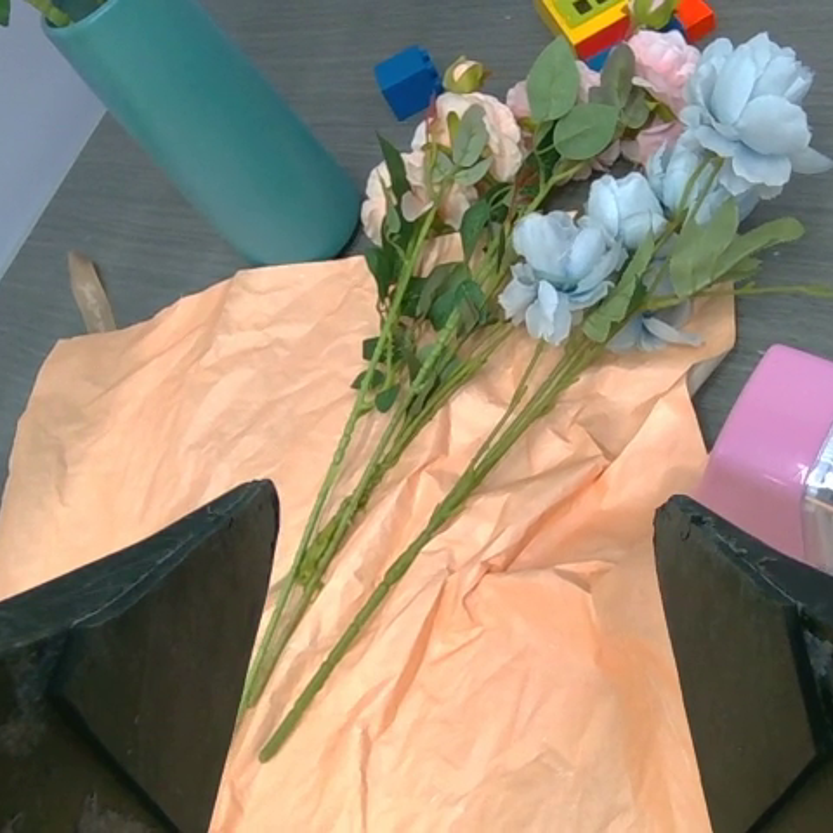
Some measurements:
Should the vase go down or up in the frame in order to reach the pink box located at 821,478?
down
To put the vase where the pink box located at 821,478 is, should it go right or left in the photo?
right
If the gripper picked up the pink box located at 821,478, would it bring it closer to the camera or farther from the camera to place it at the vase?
farther
